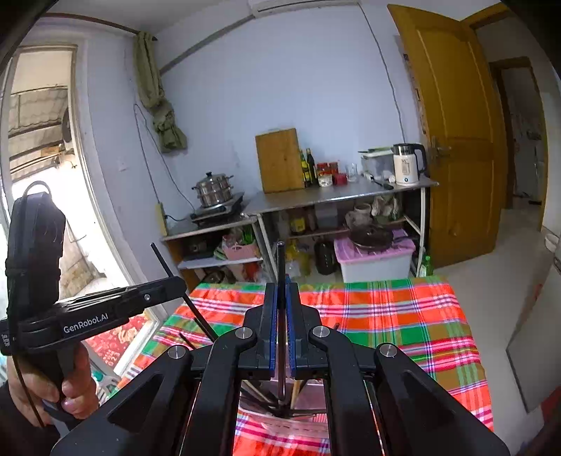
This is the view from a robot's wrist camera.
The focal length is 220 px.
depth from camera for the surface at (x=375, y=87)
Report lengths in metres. 1.189
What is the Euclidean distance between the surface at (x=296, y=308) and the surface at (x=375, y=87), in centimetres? 171.2
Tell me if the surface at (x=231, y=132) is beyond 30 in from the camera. yes
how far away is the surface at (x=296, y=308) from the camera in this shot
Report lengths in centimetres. 9.6
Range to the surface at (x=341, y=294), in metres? 0.500
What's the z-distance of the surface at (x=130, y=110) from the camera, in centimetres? 106.4
